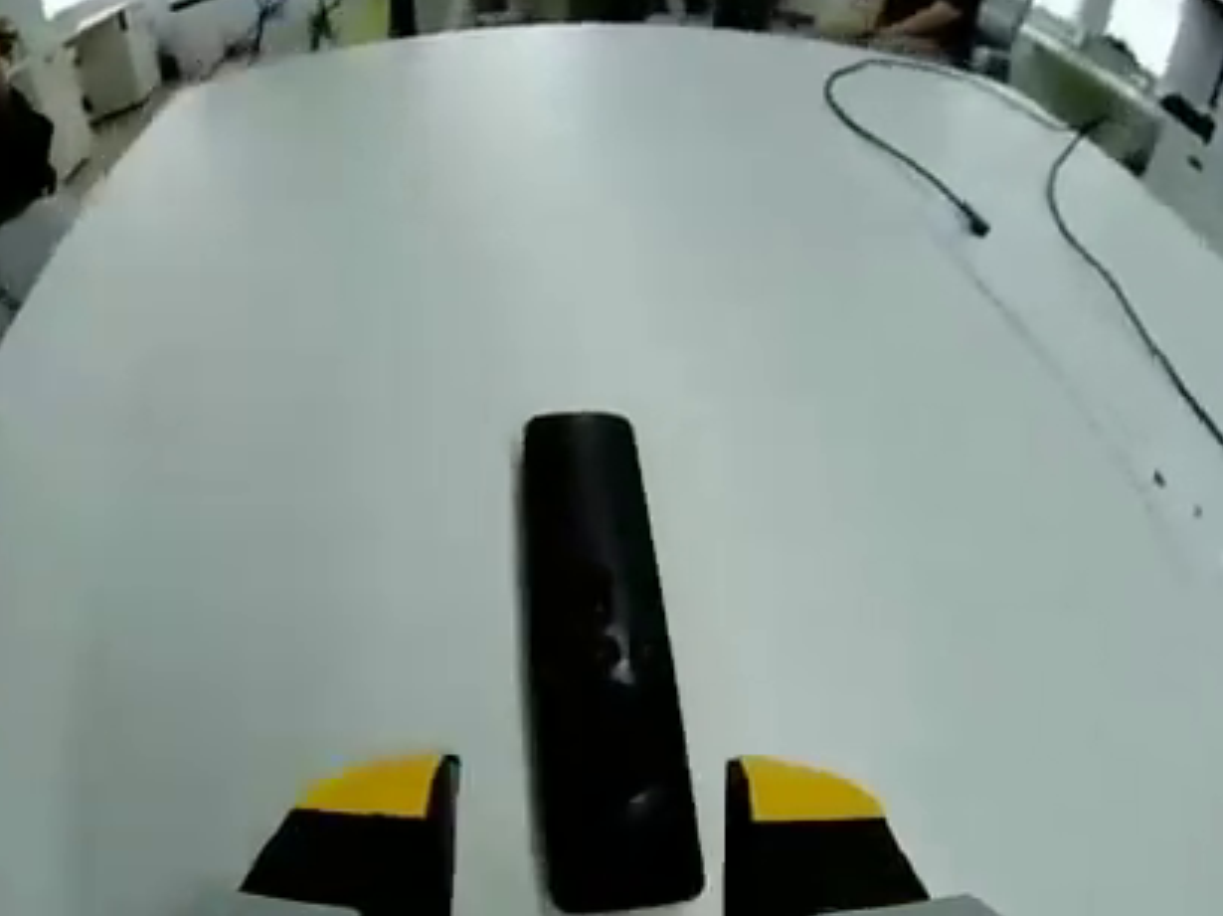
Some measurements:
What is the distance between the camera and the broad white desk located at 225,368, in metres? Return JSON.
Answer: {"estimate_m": 0.247}
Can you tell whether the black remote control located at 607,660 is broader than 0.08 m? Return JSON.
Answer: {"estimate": false}
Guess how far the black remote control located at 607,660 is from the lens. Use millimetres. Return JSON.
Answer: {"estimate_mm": 163}
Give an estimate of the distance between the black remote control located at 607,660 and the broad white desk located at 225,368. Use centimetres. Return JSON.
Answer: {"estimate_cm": 20.8}
